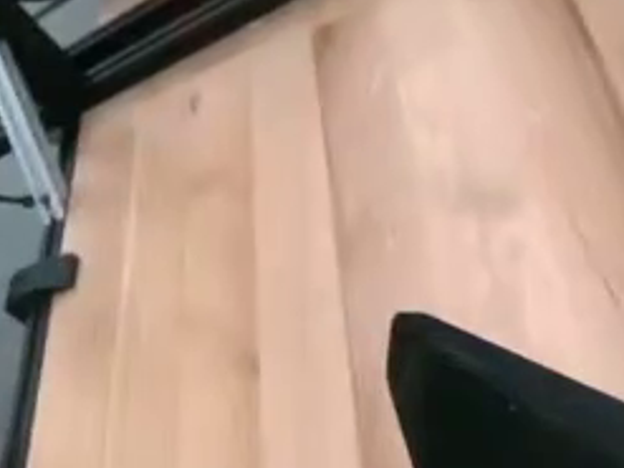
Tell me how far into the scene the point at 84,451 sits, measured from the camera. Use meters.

0.423 m

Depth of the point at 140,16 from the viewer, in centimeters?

61.9 cm

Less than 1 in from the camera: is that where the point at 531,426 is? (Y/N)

N

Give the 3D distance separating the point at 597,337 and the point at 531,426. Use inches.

10.6 in

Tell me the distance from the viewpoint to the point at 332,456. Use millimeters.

358 mm

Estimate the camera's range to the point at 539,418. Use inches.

3.3 in

